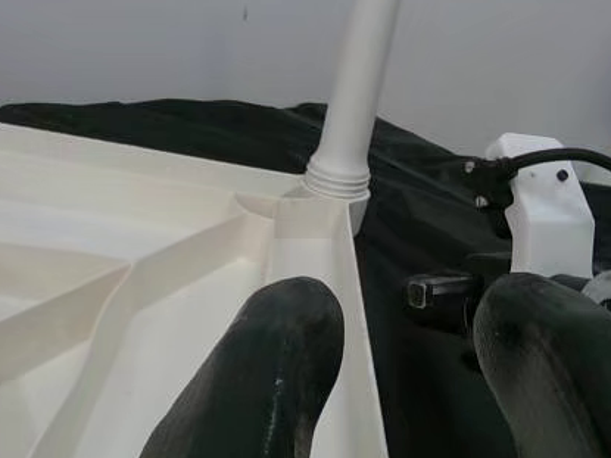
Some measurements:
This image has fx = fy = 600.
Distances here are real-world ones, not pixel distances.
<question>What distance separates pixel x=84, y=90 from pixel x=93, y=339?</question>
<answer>34.9cm</answer>
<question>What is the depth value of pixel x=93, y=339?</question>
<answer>26.7cm</answer>
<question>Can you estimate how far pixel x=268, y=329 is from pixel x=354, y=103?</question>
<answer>34.9cm</answer>
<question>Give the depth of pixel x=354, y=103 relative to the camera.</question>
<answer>41.0cm</answer>
